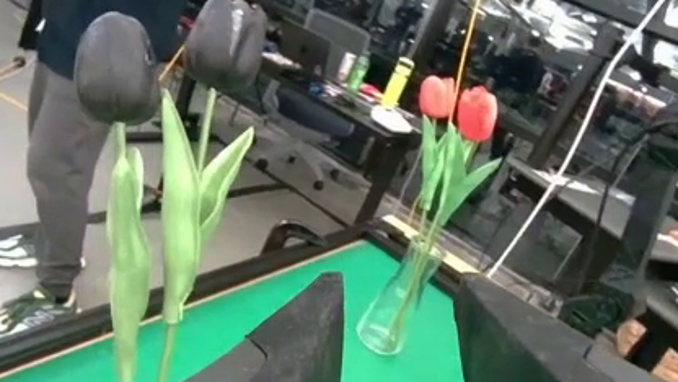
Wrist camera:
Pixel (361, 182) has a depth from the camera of 382 centimeters.
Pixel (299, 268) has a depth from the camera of 76 centimeters.
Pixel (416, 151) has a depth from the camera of 276 centimeters.
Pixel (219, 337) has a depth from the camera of 56 centimeters.
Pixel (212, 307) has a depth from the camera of 61 centimeters.
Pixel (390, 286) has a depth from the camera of 65 centimeters.
